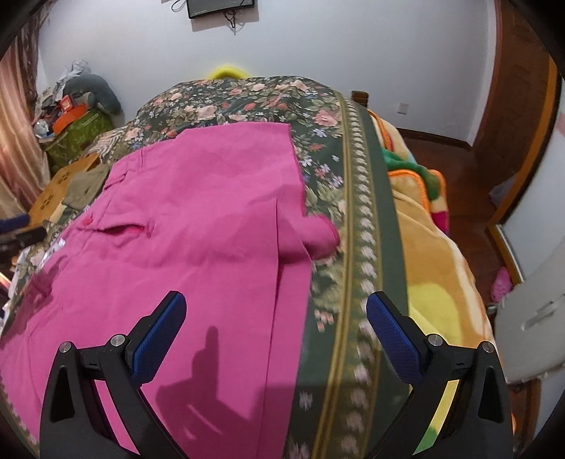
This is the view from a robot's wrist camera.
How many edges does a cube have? Twelve edges
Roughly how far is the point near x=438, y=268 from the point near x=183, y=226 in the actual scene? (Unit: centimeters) approx 27.3 centimeters
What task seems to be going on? The gripper seems to be handling the pink fabric, perhaps to fold it or spread it out.
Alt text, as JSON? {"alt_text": "Black gripper fingers in front of pink fabric spread on a dark floral cover in a room"}
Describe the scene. A large piece of pink fabric lies spread and partly folded on a surface with a dark floral cover. Two black gripper fingers reach in from the bottom of the view. Behind are pale walls, a doorway with a dark reddish floor, and a pile of assorted items on the left.
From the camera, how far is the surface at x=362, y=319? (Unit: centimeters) The camera is 15.6 centimeters from the surface at x=362, y=319.
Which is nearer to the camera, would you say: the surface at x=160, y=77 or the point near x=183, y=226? It looks like the point near x=183, y=226 is nearer.
